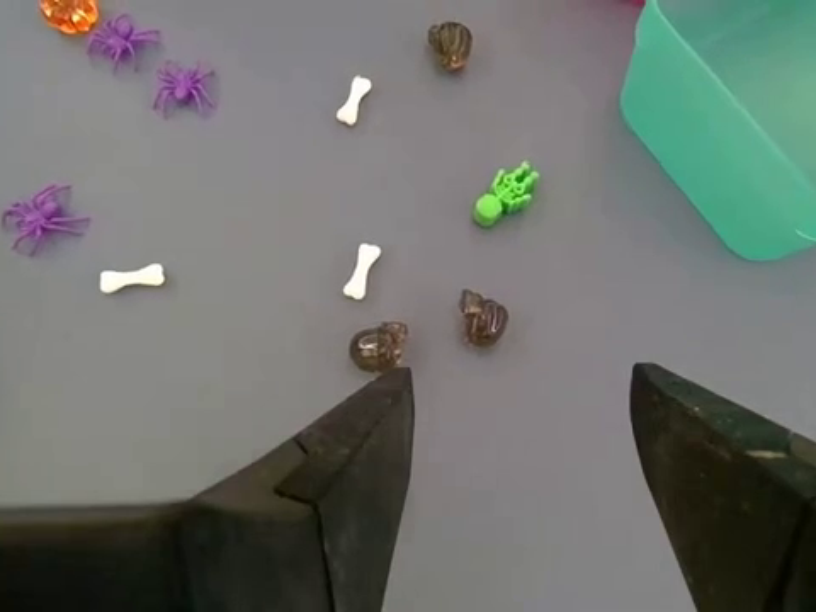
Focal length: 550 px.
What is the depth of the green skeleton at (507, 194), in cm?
25.7
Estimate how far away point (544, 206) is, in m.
0.255
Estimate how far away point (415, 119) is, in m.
0.264
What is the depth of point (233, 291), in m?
0.234
